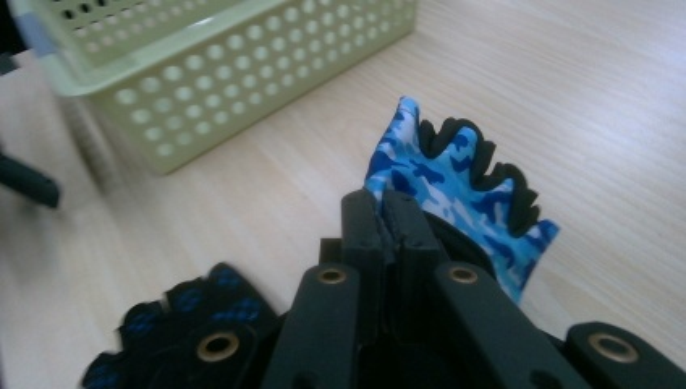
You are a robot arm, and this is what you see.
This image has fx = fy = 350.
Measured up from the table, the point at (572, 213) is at 0 mm.
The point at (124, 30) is 24 mm above the table.
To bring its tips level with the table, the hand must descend 95 mm.
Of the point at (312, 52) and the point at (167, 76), the point at (312, 52) is lower.
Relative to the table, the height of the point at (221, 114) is 27 mm.
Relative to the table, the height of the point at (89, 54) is 17 mm.
